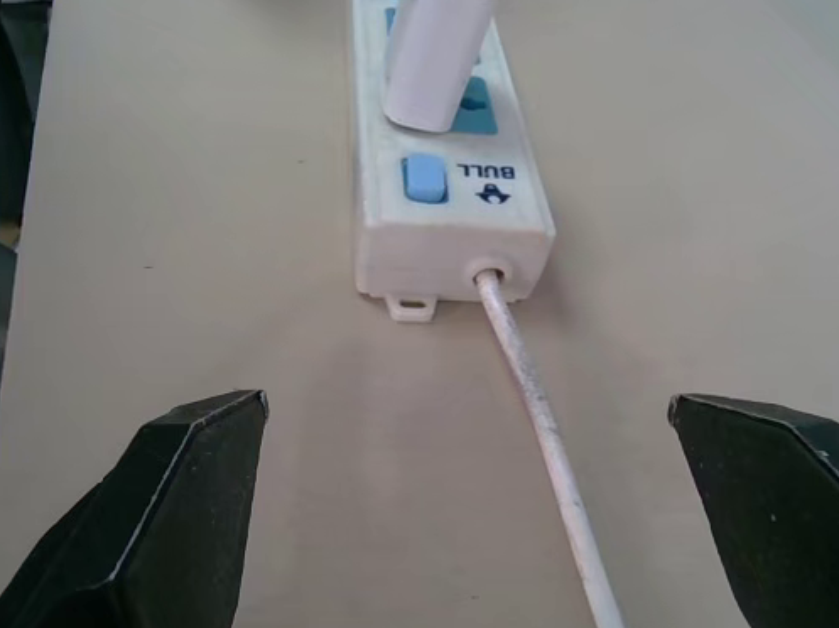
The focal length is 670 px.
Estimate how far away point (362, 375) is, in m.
0.202
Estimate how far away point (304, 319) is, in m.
0.210
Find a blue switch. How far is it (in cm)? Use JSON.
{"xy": [422, 179], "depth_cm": 19.0}
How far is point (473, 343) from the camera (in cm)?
21.8
